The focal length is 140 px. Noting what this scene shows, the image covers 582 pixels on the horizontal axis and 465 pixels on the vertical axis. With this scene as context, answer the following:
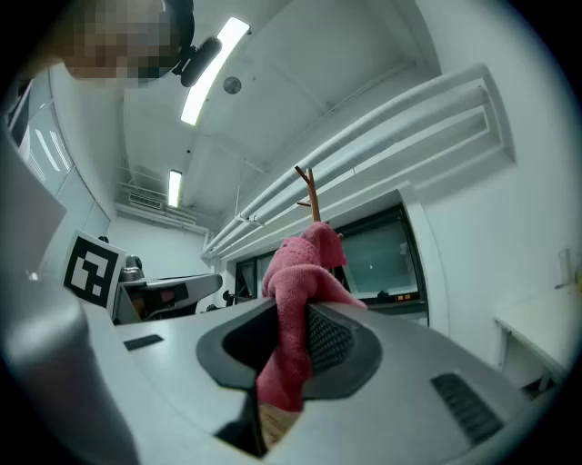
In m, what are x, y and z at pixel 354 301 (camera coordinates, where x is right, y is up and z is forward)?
(0.051, -0.056, 0.098)

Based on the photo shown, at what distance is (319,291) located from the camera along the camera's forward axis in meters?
0.097

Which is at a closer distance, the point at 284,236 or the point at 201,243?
the point at 284,236

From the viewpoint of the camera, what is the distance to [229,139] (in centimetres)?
169.4

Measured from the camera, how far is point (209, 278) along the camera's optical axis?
0.545ft

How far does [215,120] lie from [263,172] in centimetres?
106.2

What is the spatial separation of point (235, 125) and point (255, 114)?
12.71 inches

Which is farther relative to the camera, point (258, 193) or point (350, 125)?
point (258, 193)

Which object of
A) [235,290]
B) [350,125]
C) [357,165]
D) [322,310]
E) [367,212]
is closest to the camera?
[322,310]

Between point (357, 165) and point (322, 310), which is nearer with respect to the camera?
point (322, 310)

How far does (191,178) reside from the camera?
2.239 meters

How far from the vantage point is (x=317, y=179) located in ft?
3.379

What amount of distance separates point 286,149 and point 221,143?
101.1 centimetres

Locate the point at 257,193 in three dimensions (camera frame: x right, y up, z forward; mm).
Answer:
(-578, 665, 2298)

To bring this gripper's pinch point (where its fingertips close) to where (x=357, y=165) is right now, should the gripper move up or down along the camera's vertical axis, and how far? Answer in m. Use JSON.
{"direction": "up", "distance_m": 0.592}

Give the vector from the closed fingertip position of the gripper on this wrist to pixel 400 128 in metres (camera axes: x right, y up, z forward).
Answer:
(0.693, 0.702, 0.487)

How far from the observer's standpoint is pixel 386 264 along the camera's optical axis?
1190 millimetres

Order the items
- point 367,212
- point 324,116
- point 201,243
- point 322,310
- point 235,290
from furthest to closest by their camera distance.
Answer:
point 201,243
point 235,290
point 324,116
point 367,212
point 322,310

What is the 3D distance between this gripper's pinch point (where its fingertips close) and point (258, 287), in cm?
242.5

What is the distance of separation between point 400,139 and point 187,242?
4.161 meters

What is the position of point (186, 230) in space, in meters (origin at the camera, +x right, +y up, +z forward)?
(-2.698, 0.043, 3.045)

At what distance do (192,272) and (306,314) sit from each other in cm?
378.6

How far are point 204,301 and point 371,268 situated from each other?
138.76 inches

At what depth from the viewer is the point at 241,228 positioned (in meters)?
1.837

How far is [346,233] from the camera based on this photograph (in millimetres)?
1379

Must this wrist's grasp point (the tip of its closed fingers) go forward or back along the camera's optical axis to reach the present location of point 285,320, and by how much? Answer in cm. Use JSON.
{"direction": "back", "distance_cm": 2.4}

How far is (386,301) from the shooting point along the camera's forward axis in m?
1.152
